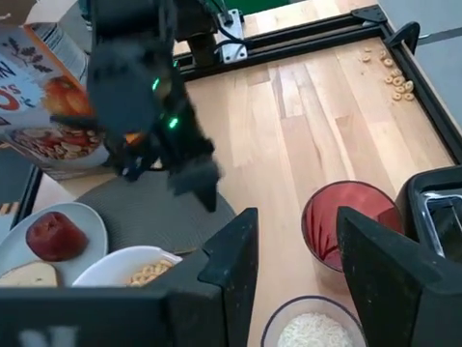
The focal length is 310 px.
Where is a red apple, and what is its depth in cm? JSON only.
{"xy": [56, 240], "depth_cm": 42.9}
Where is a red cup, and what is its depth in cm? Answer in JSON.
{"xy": [352, 193], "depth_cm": 31.4}
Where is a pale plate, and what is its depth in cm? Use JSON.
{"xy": [11, 255], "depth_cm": 49.0}
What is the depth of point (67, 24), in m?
0.389
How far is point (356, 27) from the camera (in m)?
0.657
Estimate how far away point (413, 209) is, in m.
0.285
